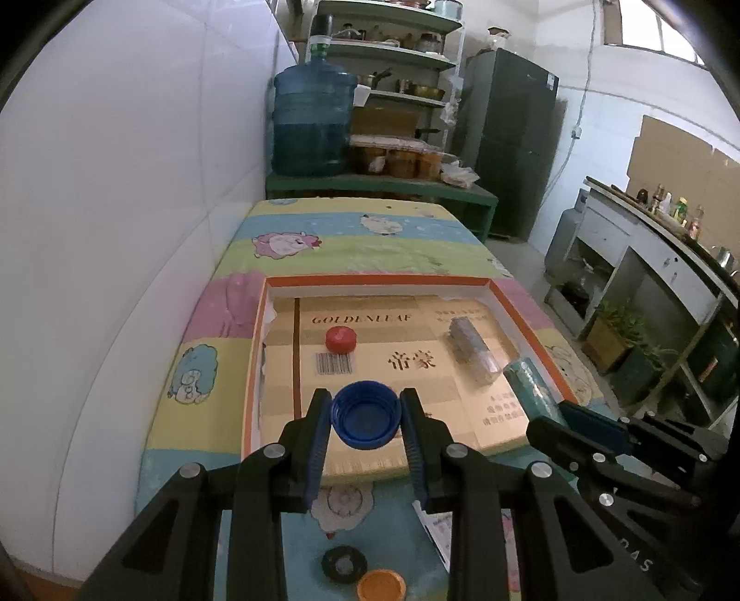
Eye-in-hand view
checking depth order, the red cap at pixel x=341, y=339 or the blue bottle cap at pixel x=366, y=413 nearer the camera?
The blue bottle cap is closer to the camera.
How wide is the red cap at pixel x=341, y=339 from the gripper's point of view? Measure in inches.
Best guess: 1.2 inches.
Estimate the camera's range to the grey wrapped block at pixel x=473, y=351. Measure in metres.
Looks like 0.275 metres.
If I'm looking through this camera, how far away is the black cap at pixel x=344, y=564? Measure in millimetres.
It's 131 millimetres away.
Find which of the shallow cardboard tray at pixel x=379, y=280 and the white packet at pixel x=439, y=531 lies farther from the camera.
It's the shallow cardboard tray.
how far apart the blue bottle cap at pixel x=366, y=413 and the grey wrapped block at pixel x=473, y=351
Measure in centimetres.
Approximately 18.8 centimetres.
